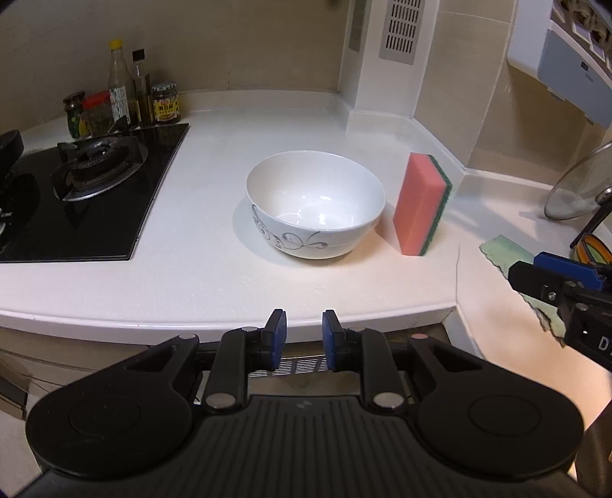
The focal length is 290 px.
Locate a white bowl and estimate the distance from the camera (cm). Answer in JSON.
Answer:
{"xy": [316, 203], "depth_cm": 37.8}

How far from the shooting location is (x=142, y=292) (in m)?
0.272

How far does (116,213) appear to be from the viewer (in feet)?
1.131

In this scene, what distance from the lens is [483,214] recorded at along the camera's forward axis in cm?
44.3

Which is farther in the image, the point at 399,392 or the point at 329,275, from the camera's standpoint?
the point at 329,275

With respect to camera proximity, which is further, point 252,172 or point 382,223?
point 382,223

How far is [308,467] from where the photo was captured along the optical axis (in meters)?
0.041

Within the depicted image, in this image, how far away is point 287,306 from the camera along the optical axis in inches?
11.20

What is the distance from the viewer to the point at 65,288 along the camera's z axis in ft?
0.837

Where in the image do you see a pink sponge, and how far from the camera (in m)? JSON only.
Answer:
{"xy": [420, 203], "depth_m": 0.297}

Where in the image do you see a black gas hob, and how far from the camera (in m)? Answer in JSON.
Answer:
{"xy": [87, 191], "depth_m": 0.366}

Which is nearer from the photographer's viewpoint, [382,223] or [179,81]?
[382,223]

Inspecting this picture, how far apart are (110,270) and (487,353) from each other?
443 millimetres

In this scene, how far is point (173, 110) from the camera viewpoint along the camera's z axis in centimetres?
55.9

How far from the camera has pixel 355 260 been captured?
337mm

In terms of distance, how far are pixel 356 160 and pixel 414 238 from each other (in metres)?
0.241

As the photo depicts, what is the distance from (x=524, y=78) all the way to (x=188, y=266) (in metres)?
0.575

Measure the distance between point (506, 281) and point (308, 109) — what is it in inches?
24.10

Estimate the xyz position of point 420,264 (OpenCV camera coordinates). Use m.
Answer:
(0.144, 0.017, 0.342)

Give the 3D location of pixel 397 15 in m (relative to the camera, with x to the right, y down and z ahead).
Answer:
(0.184, -0.472, 0.410)
